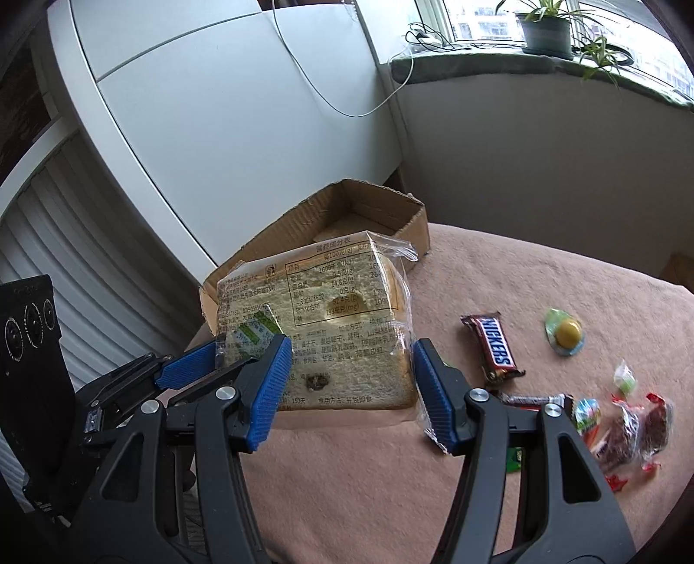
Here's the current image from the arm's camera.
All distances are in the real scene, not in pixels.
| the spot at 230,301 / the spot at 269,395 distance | 7.9 centimetres |
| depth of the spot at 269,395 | 8.2 centimetres |
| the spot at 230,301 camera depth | 14.4 centimetres |
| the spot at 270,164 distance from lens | 41.6 centimetres |
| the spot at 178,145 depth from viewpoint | 27.8 centimetres |
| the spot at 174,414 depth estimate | 6.3 centimetres |
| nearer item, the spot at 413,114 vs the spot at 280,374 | the spot at 280,374 |
